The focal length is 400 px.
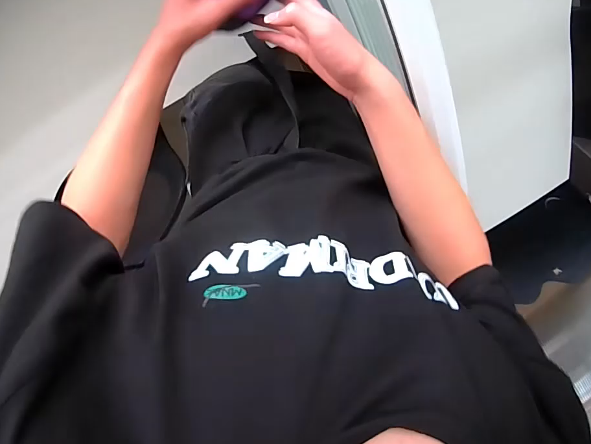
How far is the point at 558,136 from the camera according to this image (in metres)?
1.027

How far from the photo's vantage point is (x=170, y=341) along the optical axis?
0.208 metres

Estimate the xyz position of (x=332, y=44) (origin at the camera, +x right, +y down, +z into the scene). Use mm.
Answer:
(33, -147, 311)

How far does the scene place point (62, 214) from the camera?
31.8 centimetres

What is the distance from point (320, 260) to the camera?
10.91 inches

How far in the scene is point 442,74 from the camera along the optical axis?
0.375 m

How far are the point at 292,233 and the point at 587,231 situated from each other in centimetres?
236.1

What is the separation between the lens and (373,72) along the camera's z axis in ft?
1.100

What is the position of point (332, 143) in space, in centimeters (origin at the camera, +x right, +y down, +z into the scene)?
(4.2, -8.8, 44.1)

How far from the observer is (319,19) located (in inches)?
11.93

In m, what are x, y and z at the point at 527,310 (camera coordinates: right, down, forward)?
(1.328, 0.536, 1.960)

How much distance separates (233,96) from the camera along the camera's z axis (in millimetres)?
488

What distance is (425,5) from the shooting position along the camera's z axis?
1.060 ft
